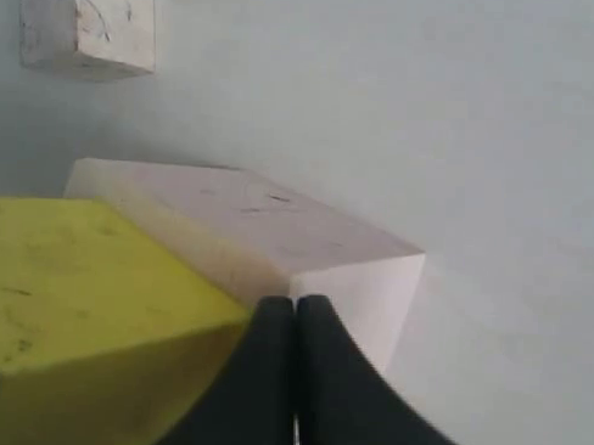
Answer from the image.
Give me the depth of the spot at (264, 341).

Roughly 9.8 cm

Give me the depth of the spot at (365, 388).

Roughly 8.5 cm

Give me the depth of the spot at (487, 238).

Roughly 18.5 cm

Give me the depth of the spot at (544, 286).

Roughly 17.6 cm

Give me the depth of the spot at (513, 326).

Roughly 18.2 cm

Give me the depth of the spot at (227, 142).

Roughly 24.1 cm

